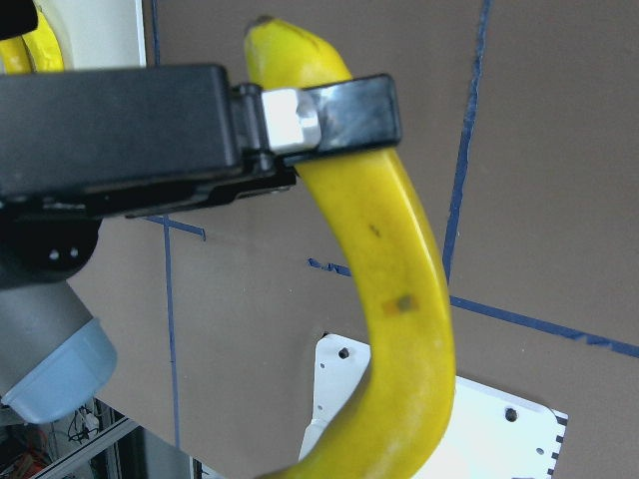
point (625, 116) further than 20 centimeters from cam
yes
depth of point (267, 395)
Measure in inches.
24.8 inches
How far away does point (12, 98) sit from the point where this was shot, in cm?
10.9 centimeters
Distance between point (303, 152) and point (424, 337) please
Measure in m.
0.070 meters
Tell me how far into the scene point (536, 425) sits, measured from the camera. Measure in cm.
43.0 centimeters
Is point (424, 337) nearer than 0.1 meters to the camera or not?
no
